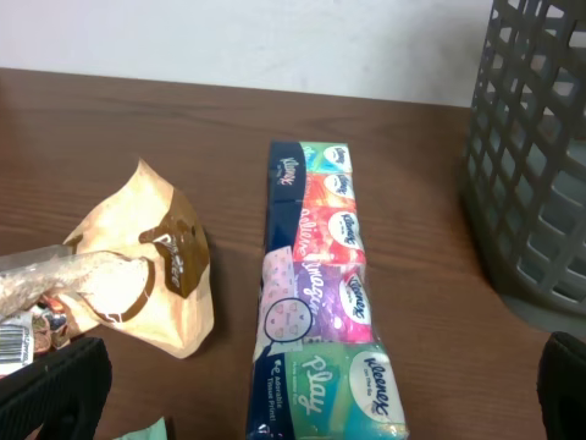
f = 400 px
- hey which is further back, the spot at pixel (206, 83) or the colourful tissue pack at pixel (313, 304)
- That would be the spot at pixel (206, 83).
- Which object, the spot at pixel (481, 284) or the spot at pixel (304, 232), has more distance to the camera?
- The spot at pixel (481, 284) lies farther out.
- Which one is farther, camera-wise: the spot at pixel (532, 278) or the spot at pixel (305, 325)?
- the spot at pixel (532, 278)
